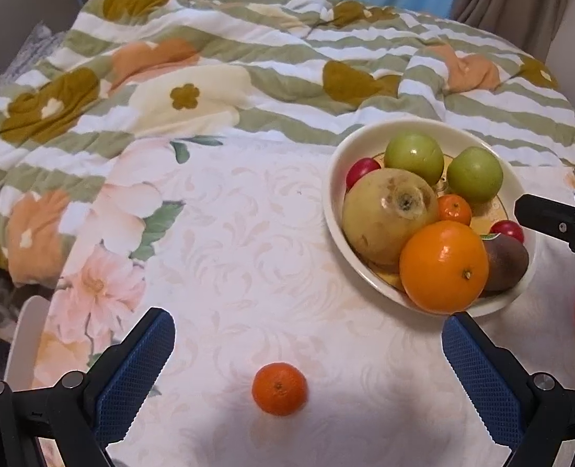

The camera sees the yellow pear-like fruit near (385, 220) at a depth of 0.202 m.
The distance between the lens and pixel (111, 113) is 0.635 m.
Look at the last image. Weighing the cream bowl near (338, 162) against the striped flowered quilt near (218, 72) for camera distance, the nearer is the cream bowl.
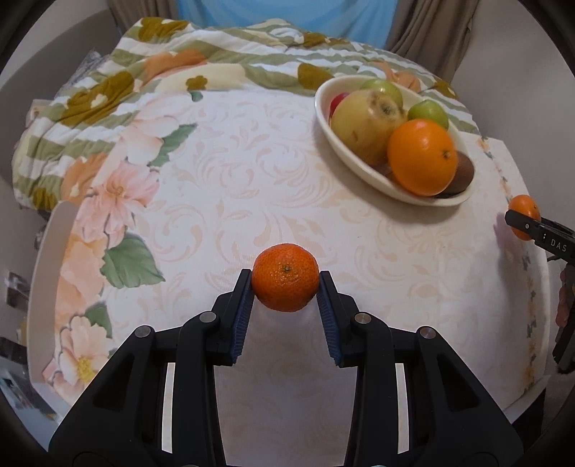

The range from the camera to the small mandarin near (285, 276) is 0.099 m.
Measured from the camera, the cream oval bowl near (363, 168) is 0.159 m away.
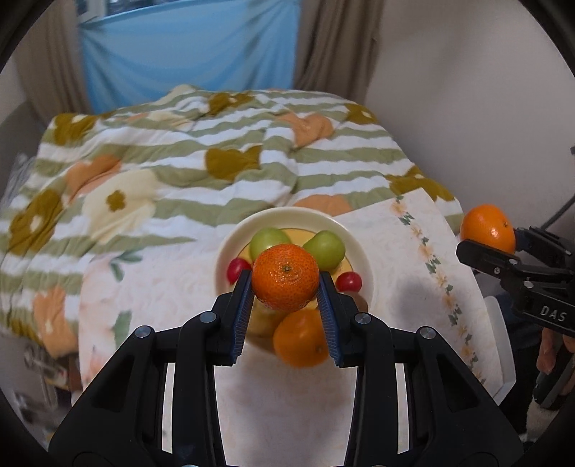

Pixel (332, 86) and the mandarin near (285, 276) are 1.443 m apart.
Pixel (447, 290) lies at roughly 0.284 m from the camera.
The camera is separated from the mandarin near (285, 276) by 0.100 m.
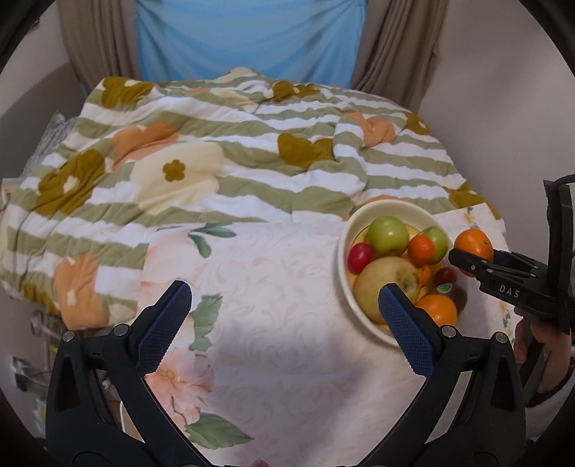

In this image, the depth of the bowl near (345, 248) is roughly 0.244 m.
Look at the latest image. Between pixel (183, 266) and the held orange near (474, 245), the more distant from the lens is pixel (183, 266).
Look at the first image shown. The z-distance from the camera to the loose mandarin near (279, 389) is 0.181 m.
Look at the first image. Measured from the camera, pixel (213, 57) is 0.727 m away.
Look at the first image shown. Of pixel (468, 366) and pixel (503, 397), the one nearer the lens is pixel (503, 397).
